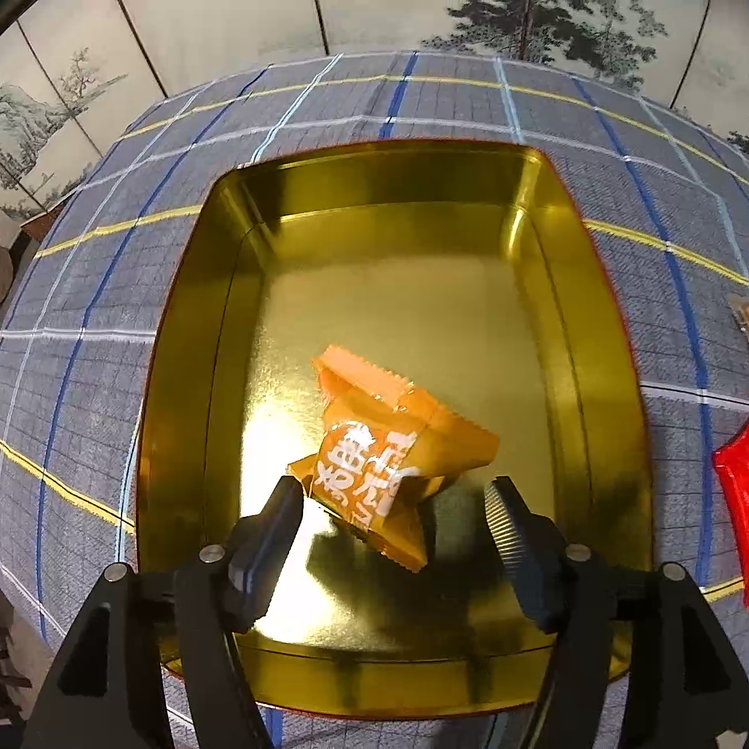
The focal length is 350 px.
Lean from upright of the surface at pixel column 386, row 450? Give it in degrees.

89°

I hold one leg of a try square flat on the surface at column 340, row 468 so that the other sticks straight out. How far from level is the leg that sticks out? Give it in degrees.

67°

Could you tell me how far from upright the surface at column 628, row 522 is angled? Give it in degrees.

1°

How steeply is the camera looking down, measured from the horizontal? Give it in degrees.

68°

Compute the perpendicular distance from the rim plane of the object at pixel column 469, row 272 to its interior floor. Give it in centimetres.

4.6 cm

